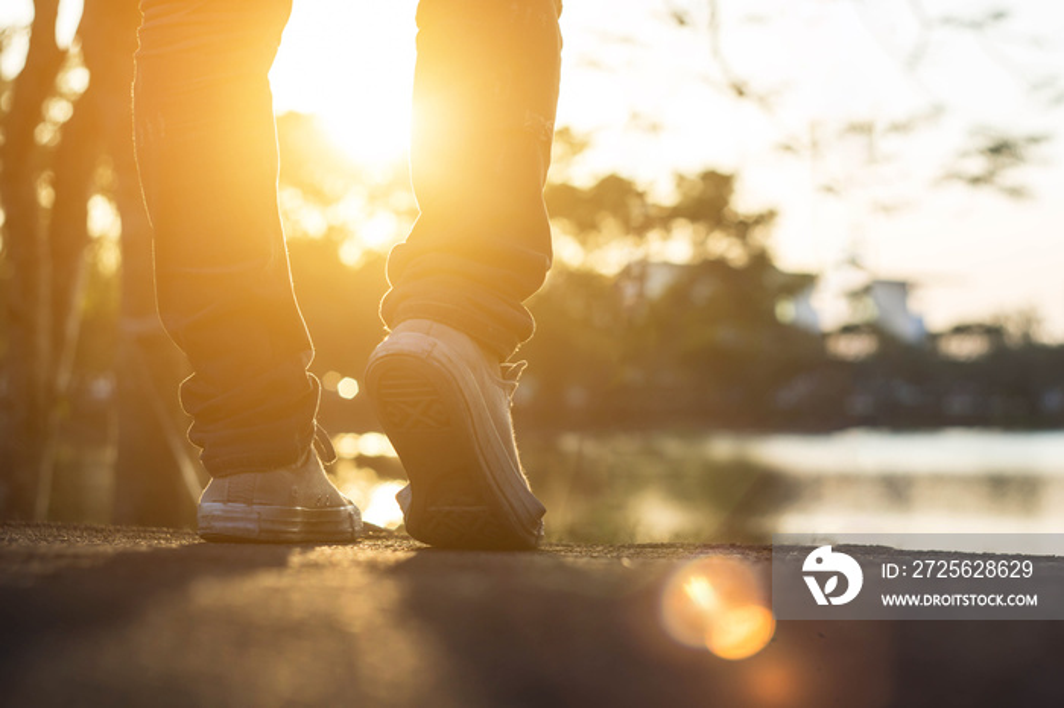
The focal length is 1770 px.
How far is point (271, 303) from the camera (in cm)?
153.5
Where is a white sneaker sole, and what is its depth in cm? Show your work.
Location: (278, 523)
Endpoints: (198, 520), (361, 526)
Size in the image = √((361 - 198)² + (526 - 520)²) = 163 px
True size ≈ 14.3 cm
Distance = focal length · true size / size in the image = 1770 · 14.3 / 163 = 155.3 cm
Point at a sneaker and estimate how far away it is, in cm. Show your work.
Location: (453, 438)
Endpoints: (411, 319), (496, 547)
Size in the image = √((496 - 411)² + (547 - 319)²) = 243 px
True size ≈ 20.5 cm
Distance = focal length · true size / size in the image = 1770 · 20.5 / 243 = 149.3 cm
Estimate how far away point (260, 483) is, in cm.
156.0
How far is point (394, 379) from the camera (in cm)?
147.8
